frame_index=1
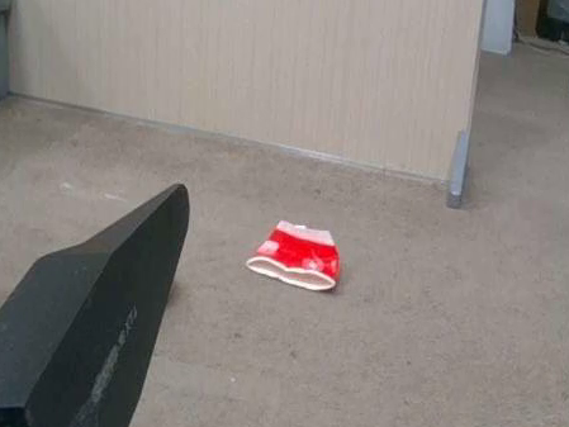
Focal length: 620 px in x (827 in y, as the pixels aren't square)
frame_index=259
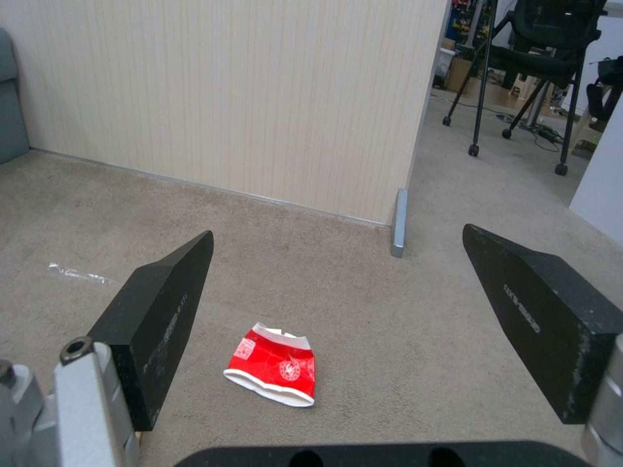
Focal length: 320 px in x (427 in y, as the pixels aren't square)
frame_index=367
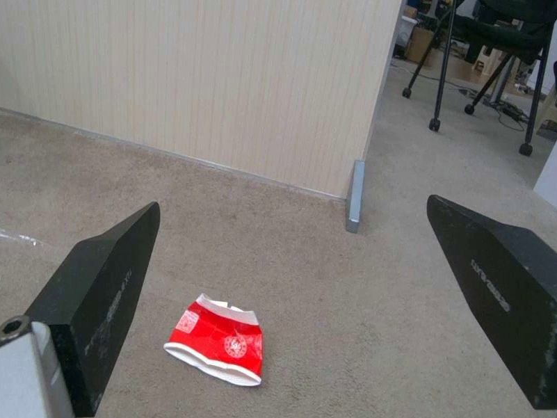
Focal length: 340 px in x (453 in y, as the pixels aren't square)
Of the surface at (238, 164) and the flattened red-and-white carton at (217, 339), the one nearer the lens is the flattened red-and-white carton at (217, 339).
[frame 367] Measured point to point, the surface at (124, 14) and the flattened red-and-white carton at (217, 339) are 0.70 meters apart.
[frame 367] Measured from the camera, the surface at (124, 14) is 0.88 meters away.
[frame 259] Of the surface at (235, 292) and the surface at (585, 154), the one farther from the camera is the surface at (585, 154).
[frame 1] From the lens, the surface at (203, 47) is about 1.59 meters away.
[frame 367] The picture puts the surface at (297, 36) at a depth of 0.89 meters.
